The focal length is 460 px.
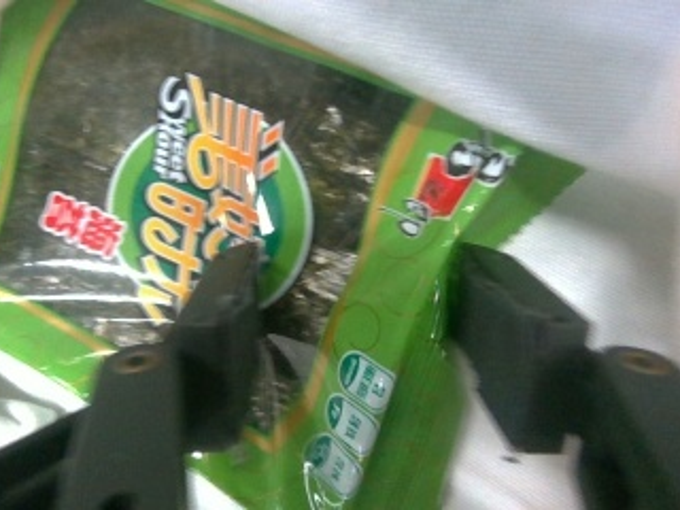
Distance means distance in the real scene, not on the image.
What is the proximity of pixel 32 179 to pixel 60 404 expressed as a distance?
0.193 feet

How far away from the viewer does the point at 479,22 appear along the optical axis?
0.256 feet

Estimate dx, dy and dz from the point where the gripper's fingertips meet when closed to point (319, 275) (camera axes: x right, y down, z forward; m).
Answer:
(-0.008, -0.002, -0.014)

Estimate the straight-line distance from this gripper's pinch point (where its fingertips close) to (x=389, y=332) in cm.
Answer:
2.2

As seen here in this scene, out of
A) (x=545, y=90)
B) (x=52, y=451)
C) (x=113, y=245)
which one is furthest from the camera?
(x=113, y=245)

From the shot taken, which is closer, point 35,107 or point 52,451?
point 52,451

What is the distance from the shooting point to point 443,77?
0.082 metres

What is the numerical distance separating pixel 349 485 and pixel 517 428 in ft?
0.131

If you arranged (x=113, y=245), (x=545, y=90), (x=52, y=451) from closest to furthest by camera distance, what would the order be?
1. (x=52, y=451)
2. (x=545, y=90)
3. (x=113, y=245)

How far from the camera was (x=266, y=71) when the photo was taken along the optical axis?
100 millimetres

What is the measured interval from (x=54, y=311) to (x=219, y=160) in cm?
5.5

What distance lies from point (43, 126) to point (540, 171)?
0.380 feet

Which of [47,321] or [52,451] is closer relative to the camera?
[52,451]

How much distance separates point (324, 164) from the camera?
0.320 ft

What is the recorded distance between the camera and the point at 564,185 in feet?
0.339

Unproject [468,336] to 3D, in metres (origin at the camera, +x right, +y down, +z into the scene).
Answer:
(0.023, 0.015, 0.083)

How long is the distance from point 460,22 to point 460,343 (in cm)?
5.6

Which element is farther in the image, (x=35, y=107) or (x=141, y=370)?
(x=35, y=107)

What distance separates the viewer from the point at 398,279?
0.307ft

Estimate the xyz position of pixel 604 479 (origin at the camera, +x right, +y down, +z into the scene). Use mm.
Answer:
(35, 30, 62)

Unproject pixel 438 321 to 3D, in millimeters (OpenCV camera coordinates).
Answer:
(18, 12, 85)

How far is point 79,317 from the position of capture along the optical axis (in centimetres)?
10.8

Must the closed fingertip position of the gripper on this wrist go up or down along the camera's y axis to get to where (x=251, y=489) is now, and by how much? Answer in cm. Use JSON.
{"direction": "down", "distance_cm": 4.4}

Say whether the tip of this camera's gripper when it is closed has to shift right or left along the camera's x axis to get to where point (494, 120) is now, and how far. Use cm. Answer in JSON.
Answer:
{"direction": "right", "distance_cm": 2.4}

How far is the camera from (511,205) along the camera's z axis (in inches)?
3.90

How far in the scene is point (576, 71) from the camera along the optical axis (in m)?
0.080

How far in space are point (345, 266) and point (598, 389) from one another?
0.050m
